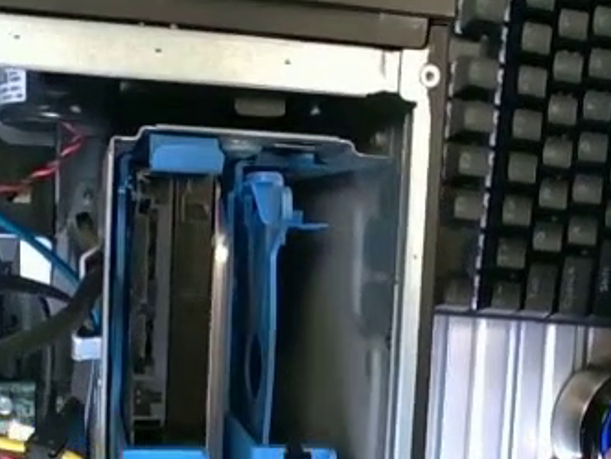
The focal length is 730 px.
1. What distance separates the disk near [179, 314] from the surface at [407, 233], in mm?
Somewhere around 57 millimeters.
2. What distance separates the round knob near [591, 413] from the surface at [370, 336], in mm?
Somewhere around 219 millimeters.
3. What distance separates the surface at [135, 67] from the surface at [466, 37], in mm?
Somewhere around 223 millimeters.
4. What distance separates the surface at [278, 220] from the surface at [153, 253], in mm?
Somewhere around 35 millimeters.
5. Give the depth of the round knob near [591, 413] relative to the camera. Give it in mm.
It's 367 millimeters away.
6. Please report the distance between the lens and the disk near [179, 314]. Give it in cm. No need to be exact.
Roughly 17 centimeters.
